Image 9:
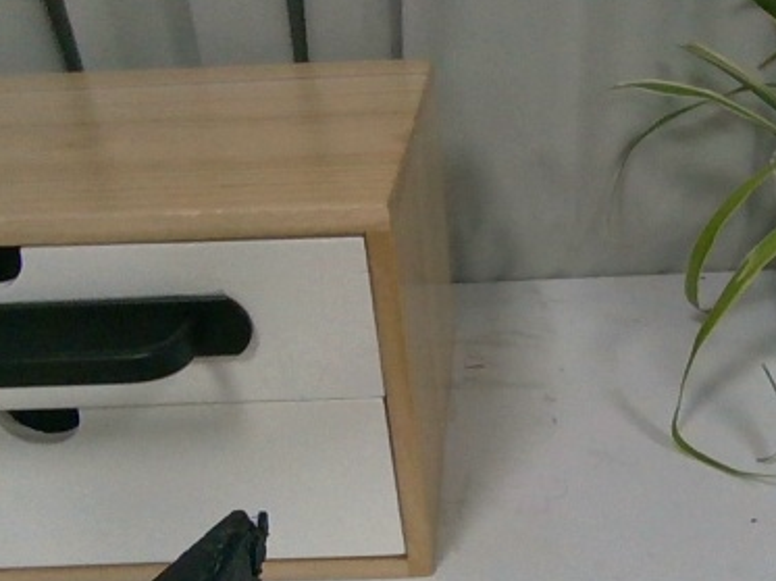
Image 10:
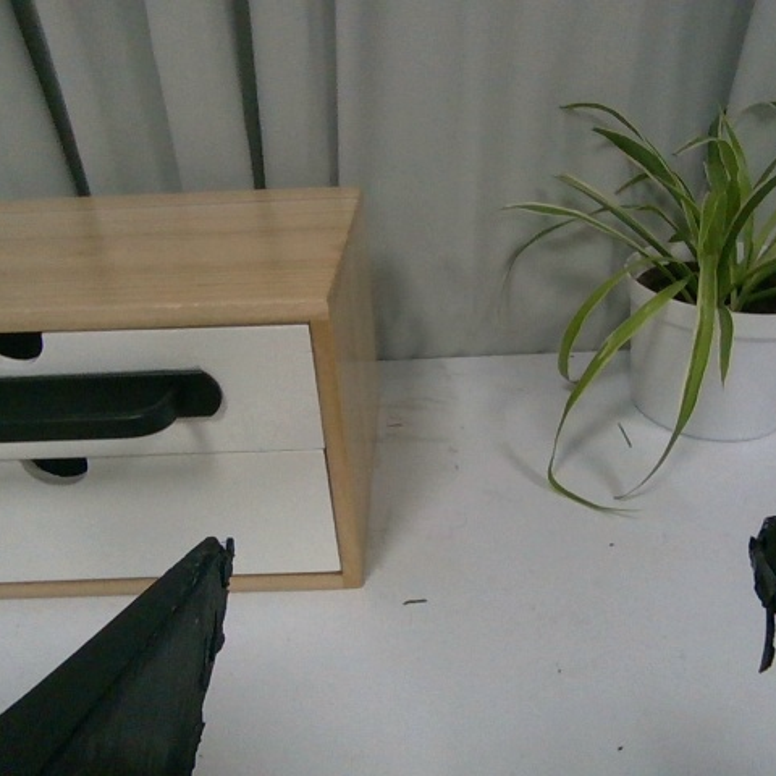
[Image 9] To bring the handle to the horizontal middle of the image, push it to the right.
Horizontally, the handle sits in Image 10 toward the left.
